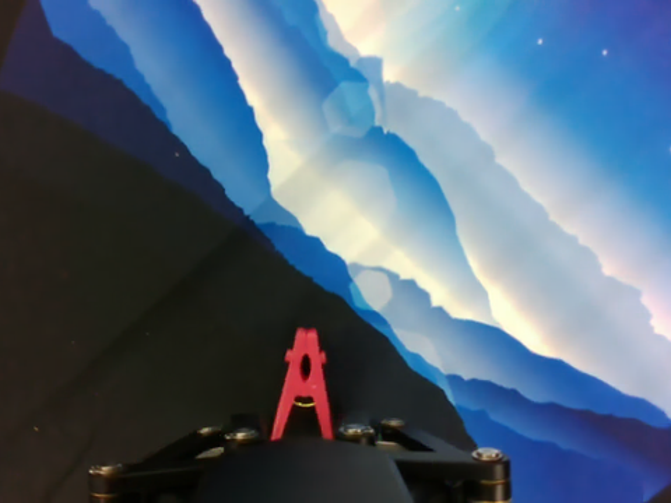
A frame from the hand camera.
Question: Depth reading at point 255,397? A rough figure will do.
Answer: Approx. 11 in.

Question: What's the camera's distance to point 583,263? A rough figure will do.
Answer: Approx. 11 in.

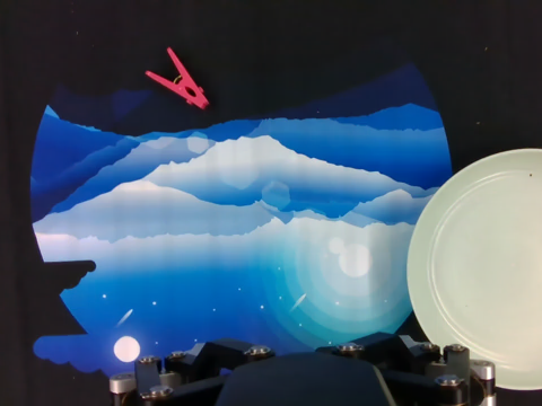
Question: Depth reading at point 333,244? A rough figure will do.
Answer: Approx. 18 in.

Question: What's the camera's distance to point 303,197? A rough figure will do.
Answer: Approx. 18 in.

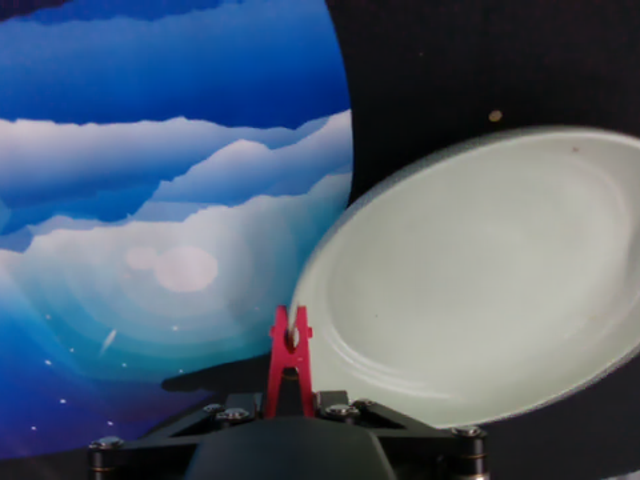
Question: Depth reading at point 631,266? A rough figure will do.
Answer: Approx. 12 in.

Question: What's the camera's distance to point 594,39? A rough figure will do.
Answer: Approx. 10 in.

